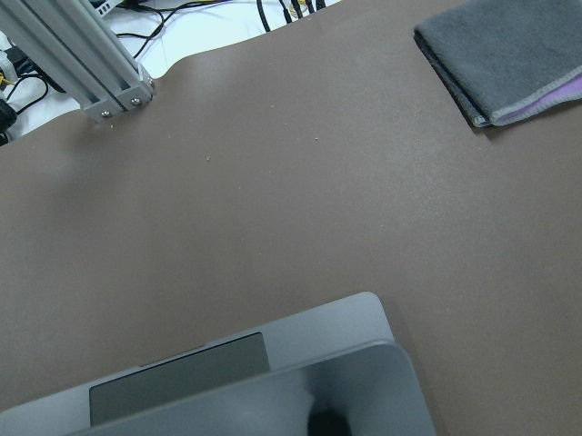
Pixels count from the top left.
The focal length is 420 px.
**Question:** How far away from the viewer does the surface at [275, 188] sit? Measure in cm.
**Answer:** Somewhere near 34.7cm.

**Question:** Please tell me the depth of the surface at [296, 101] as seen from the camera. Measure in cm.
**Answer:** 37.8cm or so.

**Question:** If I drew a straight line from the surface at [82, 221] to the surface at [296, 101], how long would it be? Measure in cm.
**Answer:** Somewhere around 22.3cm.

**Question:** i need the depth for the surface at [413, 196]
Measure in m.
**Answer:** The depth is 0.315m.

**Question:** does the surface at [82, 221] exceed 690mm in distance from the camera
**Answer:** No.

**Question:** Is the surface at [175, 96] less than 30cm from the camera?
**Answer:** No.

